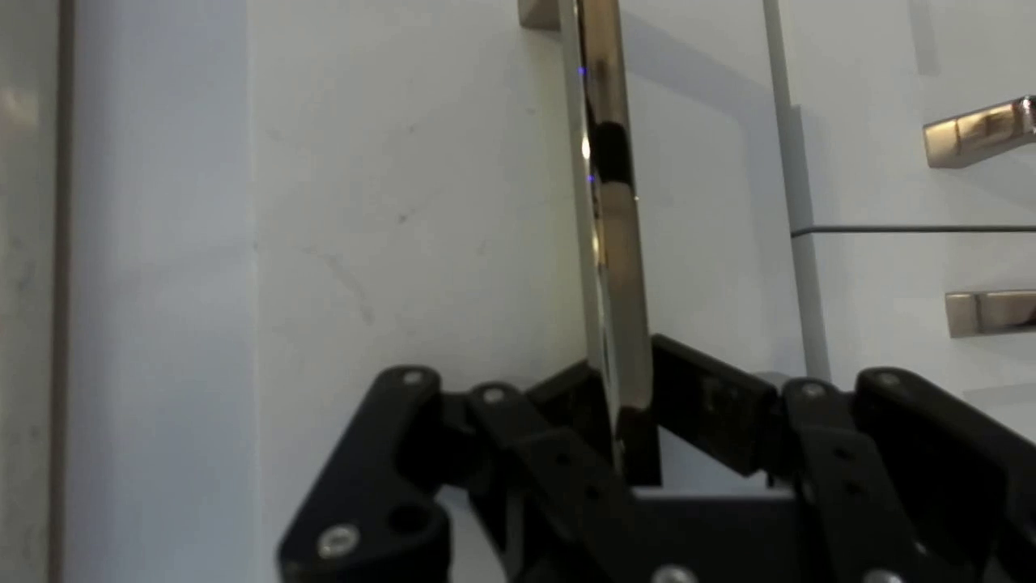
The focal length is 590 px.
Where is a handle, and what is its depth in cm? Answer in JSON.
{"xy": [973, 136], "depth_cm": 20.0}
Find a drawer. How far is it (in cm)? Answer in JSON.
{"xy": [890, 65], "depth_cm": 21.1}
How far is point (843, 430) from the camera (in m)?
0.106
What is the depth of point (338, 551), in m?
0.082
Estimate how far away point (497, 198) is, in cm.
15.6
